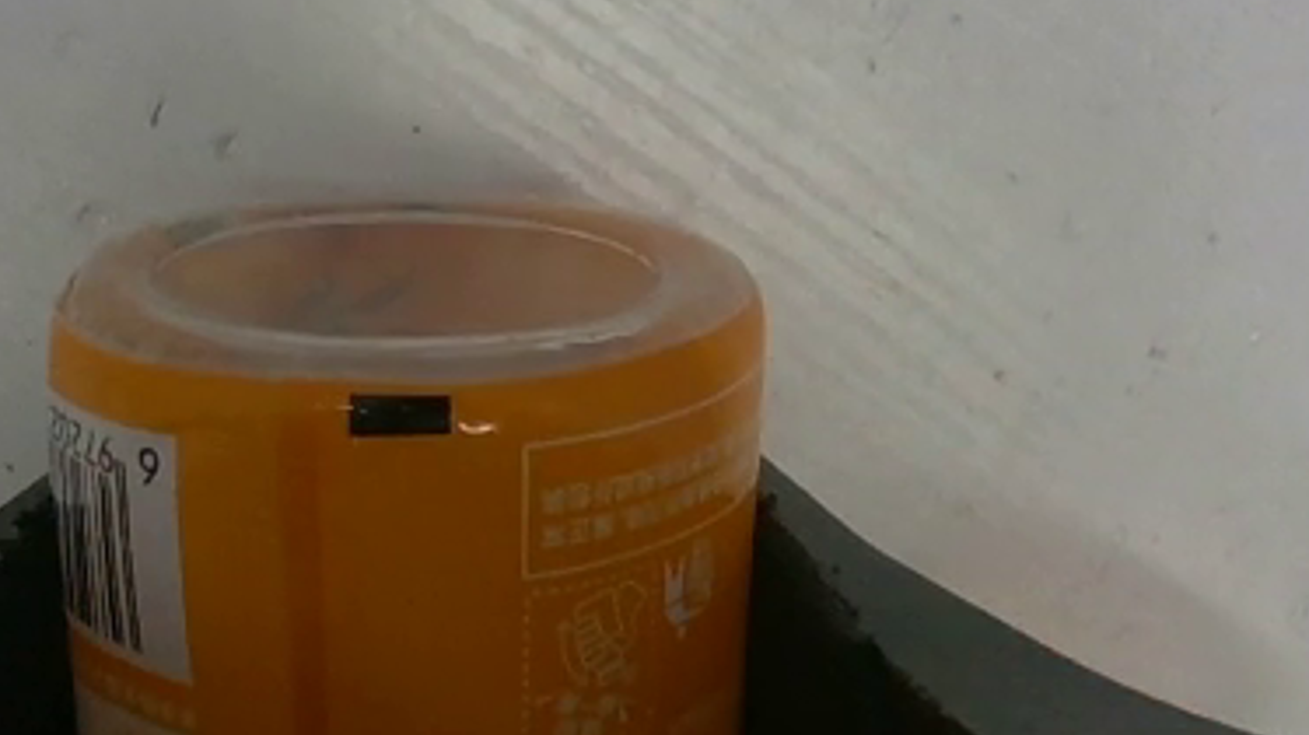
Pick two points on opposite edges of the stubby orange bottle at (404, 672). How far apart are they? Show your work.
Real size ≈ 5.4 cm
Edge pixels: (75, 672), (740, 672)
Size in the image = 740 - 75 = 665 px
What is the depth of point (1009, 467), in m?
0.169
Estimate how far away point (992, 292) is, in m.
0.164
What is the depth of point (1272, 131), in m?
0.164
